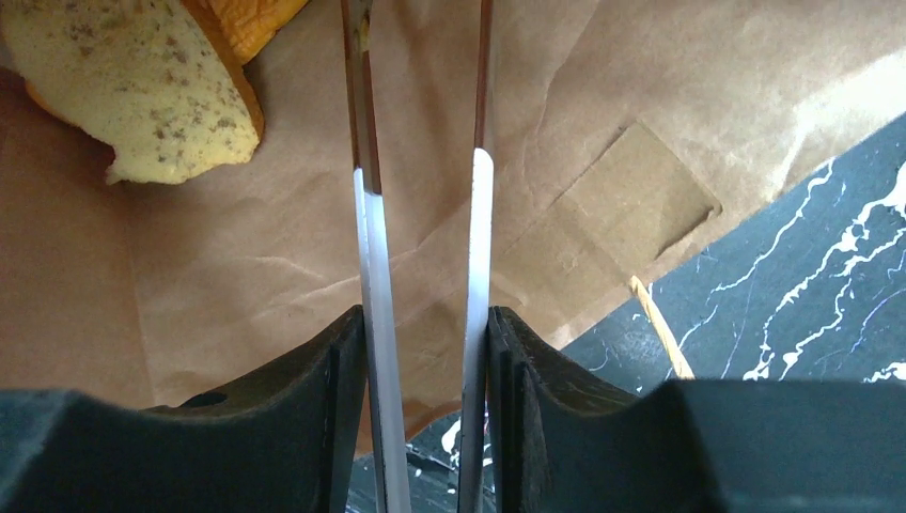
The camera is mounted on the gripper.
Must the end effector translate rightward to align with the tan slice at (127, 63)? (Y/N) N
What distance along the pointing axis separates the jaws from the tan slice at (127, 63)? 11.3 cm or so.
